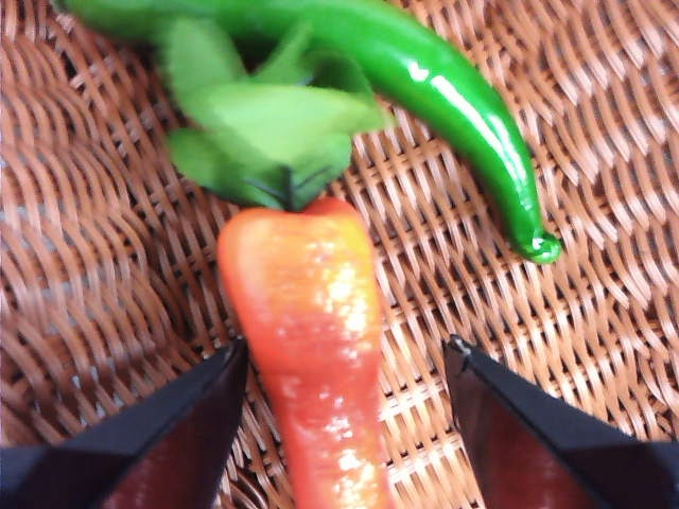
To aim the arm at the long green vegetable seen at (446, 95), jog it twenty-six millimetres right and sixty-five millimetres up.
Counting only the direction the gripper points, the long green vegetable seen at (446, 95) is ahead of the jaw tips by thirty-six millimetres.
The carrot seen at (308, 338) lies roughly seventeen millimetres from the fingertips.
